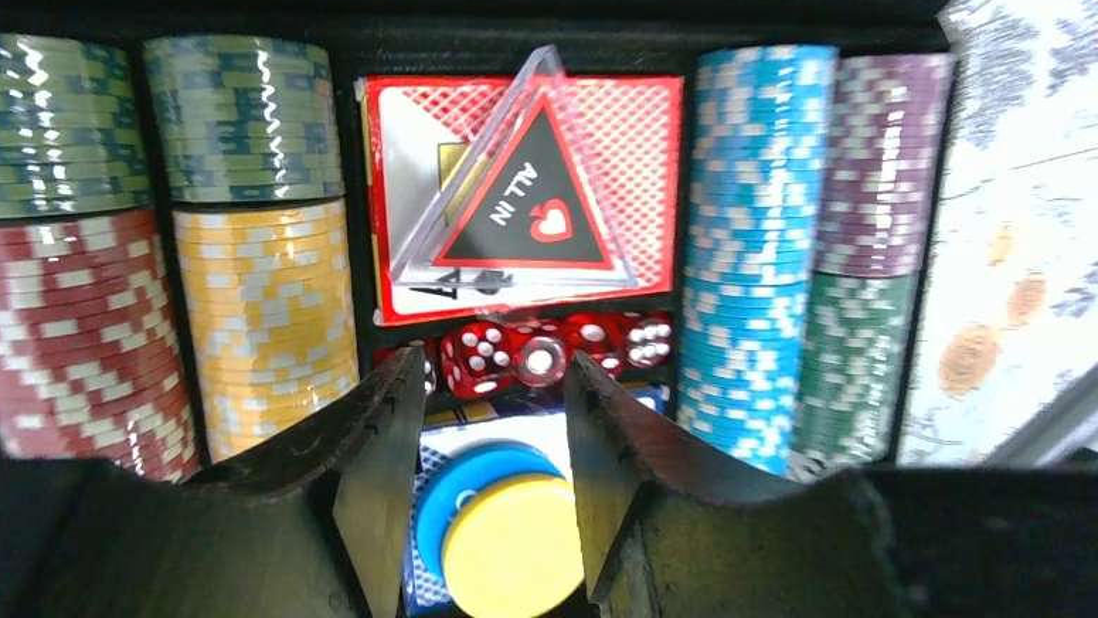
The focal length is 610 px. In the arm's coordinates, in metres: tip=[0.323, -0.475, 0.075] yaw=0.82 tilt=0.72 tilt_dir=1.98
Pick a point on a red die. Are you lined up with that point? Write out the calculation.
Red die: pixel (473, 349)
Where the gripper would land if it went straight down: (457, 326)
Error right in the picture ≈ 0.004 m
Error up in the picture ≈ -0.007 m
Picture right, in the arm's axes = (cos(yaw), sin(yaw)) = (cos(0.82), sin(0.82)) = (0.682, 0.731)
Picture up, in the arm's axes = (-sin(yaw), cos(yaw)) = (-0.731, 0.682)
Move = error right · picture right + error up · picture up = 0.004 · (0.682, 0.731) + (-0.007) · (-0.731, 0.682) = (0.008, -0.002) m
Target = tip + move = (0.323, -0.475) + (0.008, -0.002) = (0.331, -0.477) m
Distance to move = √(0.008² + (-0.002)²) = 0.008 m
Lined up (within 0.02 m)? 0.008 < 0.02, so yes
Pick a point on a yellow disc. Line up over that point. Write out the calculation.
Yellow disc: pixel (269, 217)
Where the gripper would land if it went straight down: (457, 326)
Error right in the picture ≈ -0.048 m
Error up in the picture ≈ 0.036 m
Picture right, in the arm's axes = (cos(yaw), sin(yaw)) = (cos(0.82), sin(0.82)) = (0.682, 0.731)
Picture up, in the arm's axes = (-sin(yaw), cos(yaw)) = (-0.731, 0.682)
Move = error right · picture right + error up · picture up = -0.048 · (0.682, 0.731) + 0.036 · (-0.731, 0.682) = (-0.059, -0.011) m
Target = tip + move = (0.323, -0.475) + (-0.059, -0.011) = (0.264, -0.486) m
Distance to move = √((-0.059)² + (-0.011)²) = 0.060 m
Lined up before moving (within 0.02 m)? 0.060 ≥ 0.02, so no
